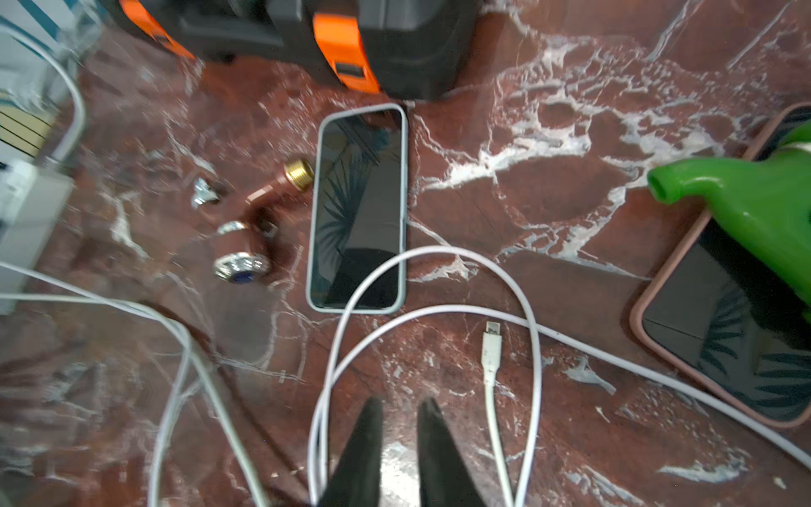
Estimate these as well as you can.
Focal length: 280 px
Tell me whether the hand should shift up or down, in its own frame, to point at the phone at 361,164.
Move up.
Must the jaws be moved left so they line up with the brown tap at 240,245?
Yes.
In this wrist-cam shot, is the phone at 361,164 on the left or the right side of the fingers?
Looks like left.
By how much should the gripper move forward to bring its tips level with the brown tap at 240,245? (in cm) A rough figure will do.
About 12 cm along the axis.
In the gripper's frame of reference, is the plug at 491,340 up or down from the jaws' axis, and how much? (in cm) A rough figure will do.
It's 4 cm down.
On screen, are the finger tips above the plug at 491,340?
No.
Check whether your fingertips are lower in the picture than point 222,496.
No.
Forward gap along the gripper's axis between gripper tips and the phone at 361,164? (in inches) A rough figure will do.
Estimated 6 in.
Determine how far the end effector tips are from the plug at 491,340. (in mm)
I estimate 98 mm.
